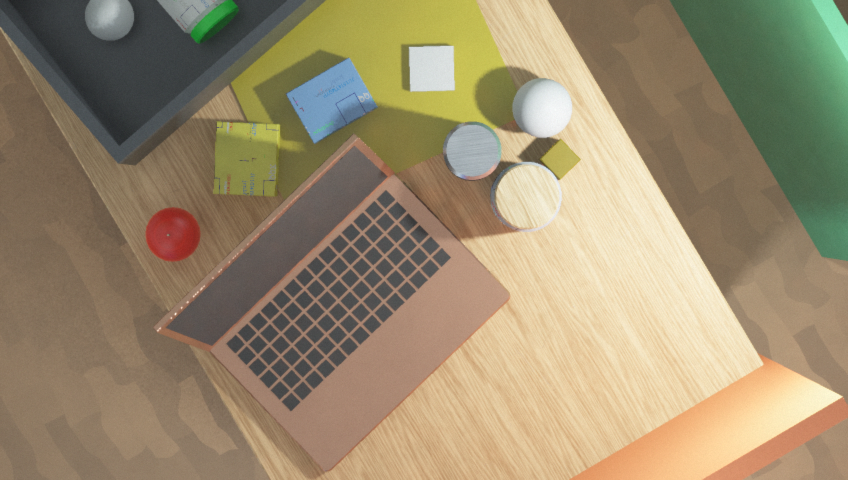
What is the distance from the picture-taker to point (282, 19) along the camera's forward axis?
7.207 feet

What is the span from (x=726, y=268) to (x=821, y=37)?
92.3 centimetres

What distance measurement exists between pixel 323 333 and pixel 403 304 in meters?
0.101

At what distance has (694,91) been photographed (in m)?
3.098

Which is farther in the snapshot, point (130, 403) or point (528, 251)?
point (130, 403)

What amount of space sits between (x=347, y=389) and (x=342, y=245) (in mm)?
171

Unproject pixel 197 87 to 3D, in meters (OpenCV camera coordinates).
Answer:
(-0.255, -0.172, 2.200)

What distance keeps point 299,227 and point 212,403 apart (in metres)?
0.973

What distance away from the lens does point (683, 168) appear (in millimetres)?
3101

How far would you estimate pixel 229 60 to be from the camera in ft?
7.213

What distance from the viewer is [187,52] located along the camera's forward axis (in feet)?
7.599

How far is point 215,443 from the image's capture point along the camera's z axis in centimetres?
312.2

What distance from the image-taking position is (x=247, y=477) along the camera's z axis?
312.3 centimetres

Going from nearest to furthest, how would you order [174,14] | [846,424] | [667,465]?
[667,465] < [174,14] < [846,424]

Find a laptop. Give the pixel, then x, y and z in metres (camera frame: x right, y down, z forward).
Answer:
[339,303], at (-0.100, 0.075, 2.311)

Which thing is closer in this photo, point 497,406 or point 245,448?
point 497,406

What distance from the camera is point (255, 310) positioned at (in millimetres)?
2312

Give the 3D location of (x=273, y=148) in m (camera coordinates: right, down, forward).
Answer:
(-0.177, -0.107, 2.293)
